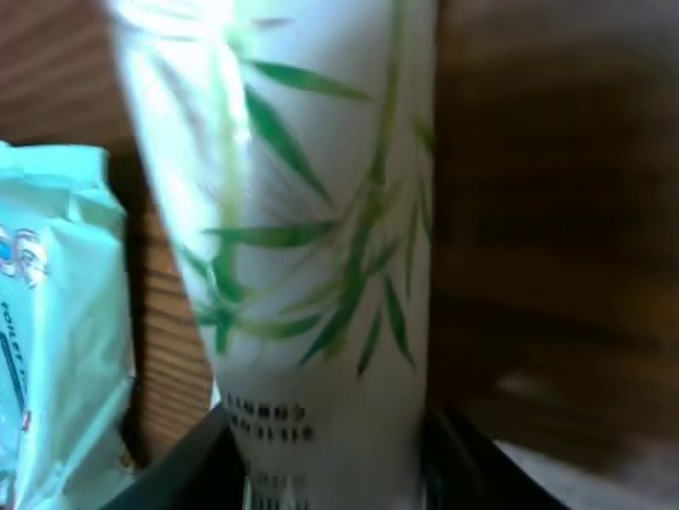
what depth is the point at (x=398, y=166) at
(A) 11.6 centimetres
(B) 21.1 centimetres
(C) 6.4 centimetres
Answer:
(C) 6.4 centimetres
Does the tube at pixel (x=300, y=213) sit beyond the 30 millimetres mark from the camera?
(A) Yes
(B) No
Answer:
(A) Yes
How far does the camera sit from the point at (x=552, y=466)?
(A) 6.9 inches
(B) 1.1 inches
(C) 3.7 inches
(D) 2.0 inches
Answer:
(C) 3.7 inches
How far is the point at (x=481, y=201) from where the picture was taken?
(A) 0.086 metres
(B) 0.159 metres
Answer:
(A) 0.086 metres
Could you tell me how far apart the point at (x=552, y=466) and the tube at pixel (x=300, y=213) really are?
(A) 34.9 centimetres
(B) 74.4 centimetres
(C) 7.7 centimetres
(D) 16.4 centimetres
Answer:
(C) 7.7 centimetres
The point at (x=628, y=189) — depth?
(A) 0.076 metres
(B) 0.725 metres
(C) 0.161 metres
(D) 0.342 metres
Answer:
(A) 0.076 metres
